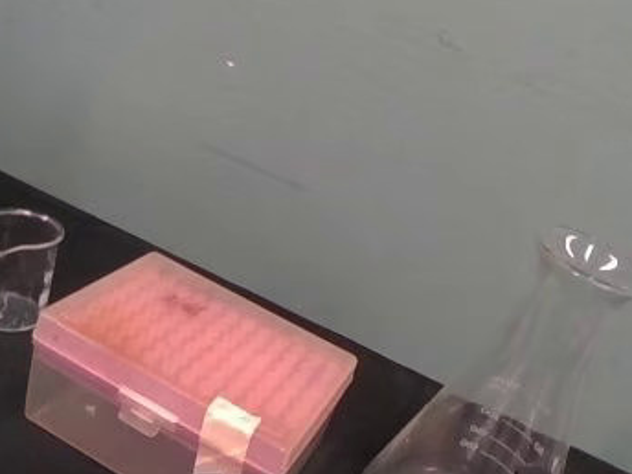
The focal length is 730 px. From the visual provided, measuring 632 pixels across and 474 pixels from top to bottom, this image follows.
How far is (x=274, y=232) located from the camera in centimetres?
73.5

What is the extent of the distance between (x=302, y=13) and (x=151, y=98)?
0.18 m

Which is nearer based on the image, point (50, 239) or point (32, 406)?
point (32, 406)

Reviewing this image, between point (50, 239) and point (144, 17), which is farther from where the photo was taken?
point (144, 17)

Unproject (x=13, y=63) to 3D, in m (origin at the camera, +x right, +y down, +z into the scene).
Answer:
(-0.323, -0.186, 0.776)

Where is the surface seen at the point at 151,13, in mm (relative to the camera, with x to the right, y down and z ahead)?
(-160, -217, 705)

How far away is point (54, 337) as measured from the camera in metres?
0.28

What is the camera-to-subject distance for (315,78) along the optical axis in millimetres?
670

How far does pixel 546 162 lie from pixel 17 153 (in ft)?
1.86

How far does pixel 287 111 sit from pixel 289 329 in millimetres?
392

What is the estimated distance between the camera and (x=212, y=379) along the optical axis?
0.29 m

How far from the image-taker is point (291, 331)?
33.4 centimetres

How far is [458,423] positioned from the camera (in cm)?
29.1

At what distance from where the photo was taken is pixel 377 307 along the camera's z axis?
72.2 cm

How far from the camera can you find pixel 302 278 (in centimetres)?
74.1

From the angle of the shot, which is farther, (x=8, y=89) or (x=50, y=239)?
(x=8, y=89)

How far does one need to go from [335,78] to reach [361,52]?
0.03 meters

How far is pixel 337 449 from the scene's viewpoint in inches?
13.79

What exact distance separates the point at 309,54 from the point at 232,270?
0.24 m

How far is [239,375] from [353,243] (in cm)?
42.2

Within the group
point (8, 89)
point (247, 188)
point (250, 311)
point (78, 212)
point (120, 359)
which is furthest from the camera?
point (8, 89)

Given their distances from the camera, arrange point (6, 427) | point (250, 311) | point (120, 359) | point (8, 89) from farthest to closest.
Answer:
1. point (8, 89)
2. point (250, 311)
3. point (6, 427)
4. point (120, 359)

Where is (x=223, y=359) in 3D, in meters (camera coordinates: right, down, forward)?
(-0.039, 0.051, 0.302)
